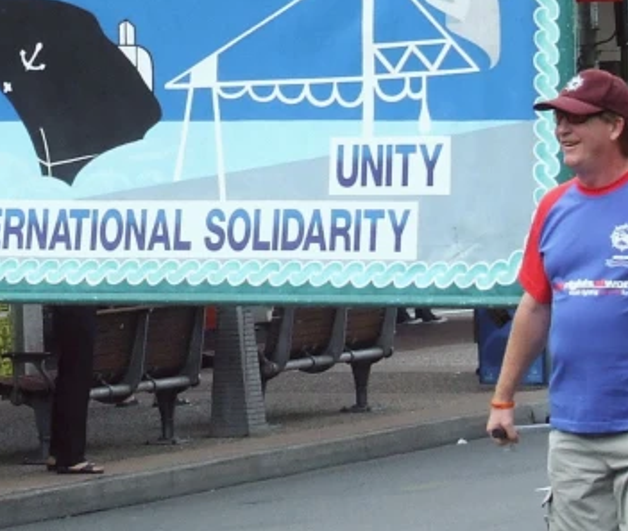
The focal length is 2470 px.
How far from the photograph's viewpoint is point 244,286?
793 cm

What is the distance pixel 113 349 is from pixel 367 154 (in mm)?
7498

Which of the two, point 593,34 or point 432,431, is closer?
point 432,431

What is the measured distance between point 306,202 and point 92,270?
0.79m

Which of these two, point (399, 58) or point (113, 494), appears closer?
point (399, 58)

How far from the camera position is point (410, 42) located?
7778 mm

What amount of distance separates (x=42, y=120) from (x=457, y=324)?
17.5m

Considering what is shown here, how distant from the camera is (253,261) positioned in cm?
793

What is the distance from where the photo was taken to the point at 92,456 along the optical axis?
1501 centimetres

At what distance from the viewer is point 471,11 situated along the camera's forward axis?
774 centimetres

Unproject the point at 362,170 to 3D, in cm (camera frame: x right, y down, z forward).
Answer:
(15, -30, 784)

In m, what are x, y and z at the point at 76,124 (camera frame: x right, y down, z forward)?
(-0.79, -0.47, 8.22)

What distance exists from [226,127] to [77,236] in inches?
25.2

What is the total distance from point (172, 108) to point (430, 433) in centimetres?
809

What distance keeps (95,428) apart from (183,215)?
8492mm

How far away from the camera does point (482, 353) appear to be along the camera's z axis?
18273 millimetres

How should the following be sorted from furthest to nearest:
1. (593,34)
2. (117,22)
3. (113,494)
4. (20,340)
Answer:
(593,34) > (20,340) > (113,494) > (117,22)

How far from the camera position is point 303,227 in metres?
7.88

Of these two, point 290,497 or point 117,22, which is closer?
point 117,22

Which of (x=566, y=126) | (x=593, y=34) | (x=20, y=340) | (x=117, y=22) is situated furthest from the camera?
(x=593, y=34)

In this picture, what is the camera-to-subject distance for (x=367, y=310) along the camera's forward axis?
16958 mm

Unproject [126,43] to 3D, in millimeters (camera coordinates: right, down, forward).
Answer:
(-620, -732, 8125)

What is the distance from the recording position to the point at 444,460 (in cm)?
1507
